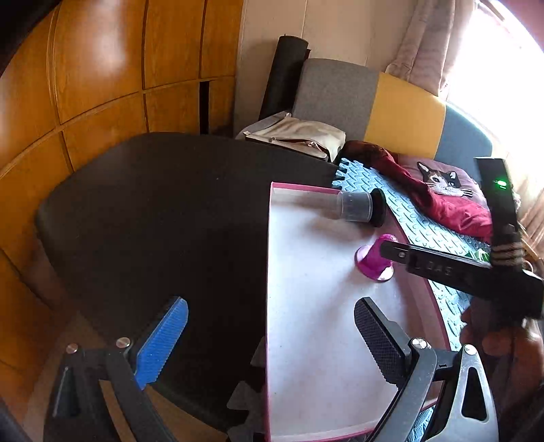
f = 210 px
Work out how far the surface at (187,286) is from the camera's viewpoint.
That's 212 mm.

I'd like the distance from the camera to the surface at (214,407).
Around 127 mm.

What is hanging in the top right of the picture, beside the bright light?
A curtain

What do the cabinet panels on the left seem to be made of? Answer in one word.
Wood

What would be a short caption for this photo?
Robot gripper over a bedroom work surface

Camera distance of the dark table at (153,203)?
Close to 312 mm.

